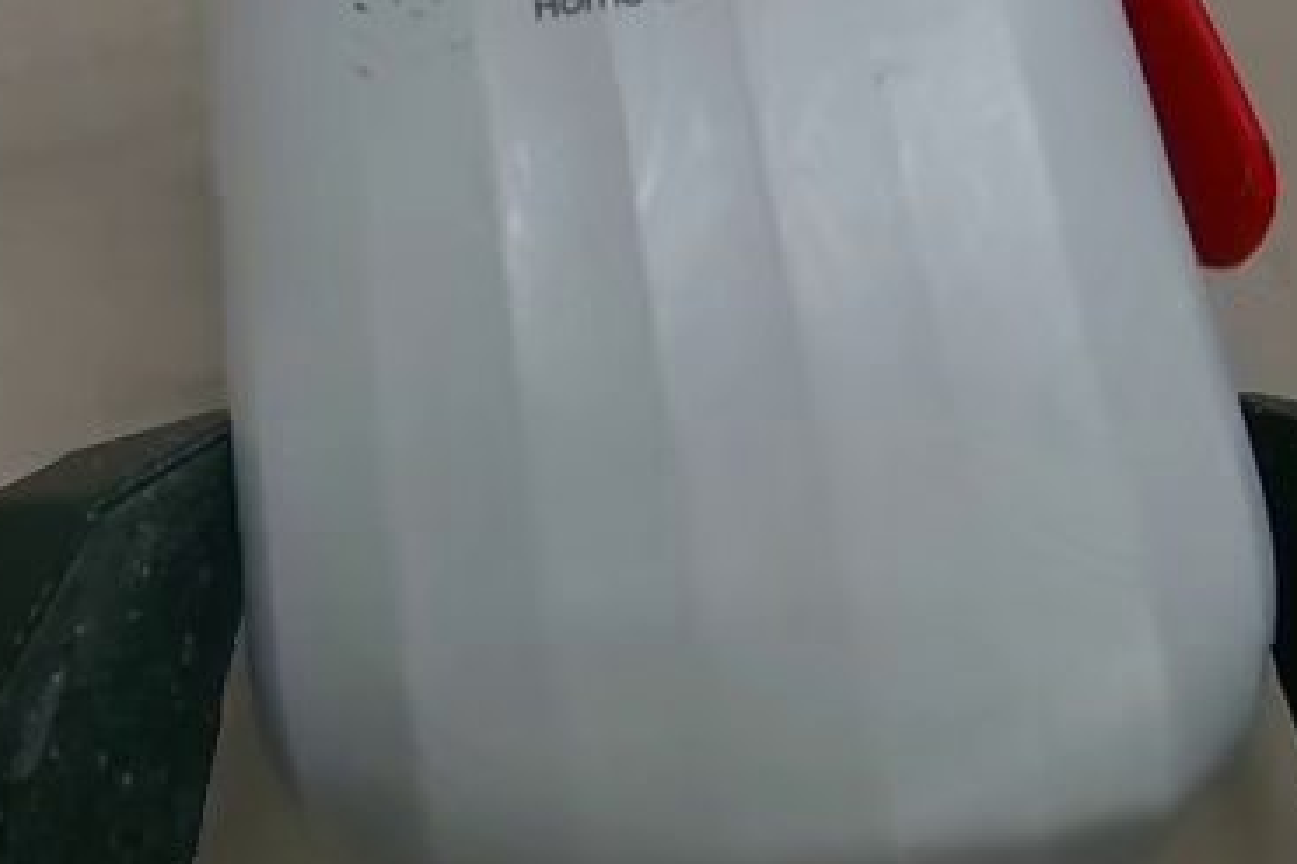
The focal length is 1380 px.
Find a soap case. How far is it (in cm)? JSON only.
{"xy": [714, 400], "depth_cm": 7.5}
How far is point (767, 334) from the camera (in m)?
0.077
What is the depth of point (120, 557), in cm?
7.6
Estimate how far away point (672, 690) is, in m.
0.071
